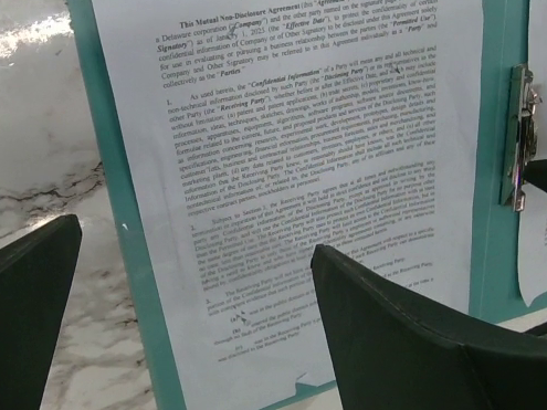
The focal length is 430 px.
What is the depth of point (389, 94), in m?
0.252
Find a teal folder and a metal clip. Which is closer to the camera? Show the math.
Teal folder: pixel (495, 295), depth ≈ 33.1 cm
Metal clip: pixel (522, 132), depth ≈ 28.6 cm
Comparison: 28.6 < 33.1
Closer: metal clip
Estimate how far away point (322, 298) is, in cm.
13.7
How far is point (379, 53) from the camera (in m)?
0.243
